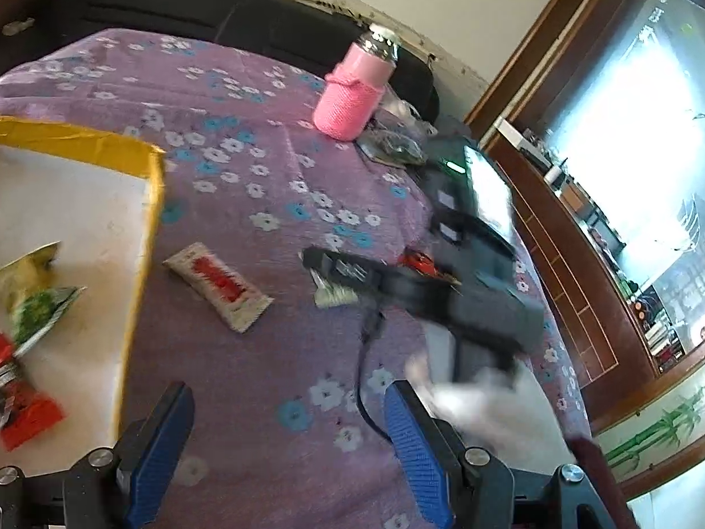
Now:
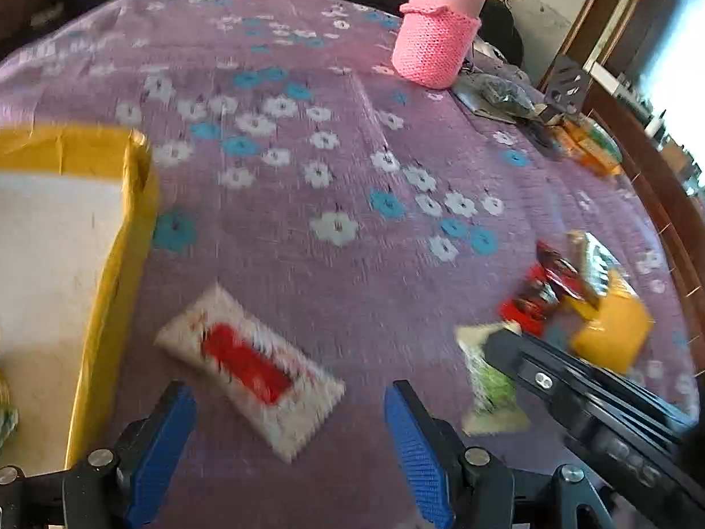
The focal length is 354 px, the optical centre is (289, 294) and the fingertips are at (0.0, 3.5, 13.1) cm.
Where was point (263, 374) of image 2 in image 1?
[227, 284]
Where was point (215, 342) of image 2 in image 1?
[201, 264]
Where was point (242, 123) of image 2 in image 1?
[207, 153]
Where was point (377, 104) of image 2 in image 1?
[297, 149]
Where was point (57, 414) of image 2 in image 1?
[99, 295]
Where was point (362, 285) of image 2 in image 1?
[281, 252]
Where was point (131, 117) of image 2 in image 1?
[134, 137]
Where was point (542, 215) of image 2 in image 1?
[412, 229]
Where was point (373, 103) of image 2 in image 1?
[294, 148]
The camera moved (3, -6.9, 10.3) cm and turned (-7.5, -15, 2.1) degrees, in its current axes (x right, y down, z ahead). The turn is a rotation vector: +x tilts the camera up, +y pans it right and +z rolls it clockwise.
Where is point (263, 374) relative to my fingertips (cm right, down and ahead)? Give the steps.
In image 1: (227, 284)
Lens distortion: small
With the camera's turn undone = (227, 284) rotated by (7.5, 15, -2.1) degrees = (319, 238)
Parallax in y = 238 - 374 = -136 px
Pixels from centre = 238 - 294 = -56 px
Depth = (focal length × move down - pixels from centre × move ahead) / parallax = (354 × (-6.9) - (-56) × 10.3) / (-136) = (-2442.6 - (-576.8)) / (-136) = -1865.8 / (-136) = 13.7 cm
Right of the camera = (x - centre x) × depth / focal length = (263 - 289) × 13.7 / 354 = -1.0 cm
Down from the camera = (y - centre y) × depth / focal length = (374 - 294) × 13.7 / 354 = 3.1 cm
From the fingertips = (right, down, depth) - fingertips = (-1.0, 3.1, 13.7) - (0.0, 3.5, 13.1) = (-1.0, -0.4, 0.6) cm
If I closed now, would that point be between the fingertips? maybe
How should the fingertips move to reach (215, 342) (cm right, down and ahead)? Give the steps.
In image 1: (201, 264)
Lens distortion: small
With the camera's turn undone = (201, 264) rotated by (7.5, 15, -2.1) degrees = (293, 219)
Parallax in y = 219 - 342 = -123 px
Pixels from centre = 219 - 294 = -75 px
Depth = (focal length × move down - pixels from centre × move ahead) / parallax = (354 × (-6.9) - (-75) × 10.3) / (-123) = (-2442.6 - (-772.5)) / (-123) = -1670.1 / (-123) = 13.6 cm
Right of the camera = (x - centre x) × depth / focal length = (215 - 289) × 13.6 / 354 = -2.8 cm
Down from the camera = (y - centre y) × depth / focal length = (342 - 294) × 13.6 / 354 = 1.8 cm
From the fingertips = (right, down, depth) - fingertips = (-2.8, 1.8, 13.6) - (0.0, 3.5, 13.1) = (-2.8, -1.7, 0.5) cm
If I closed now, would that point be between the fingertips? maybe
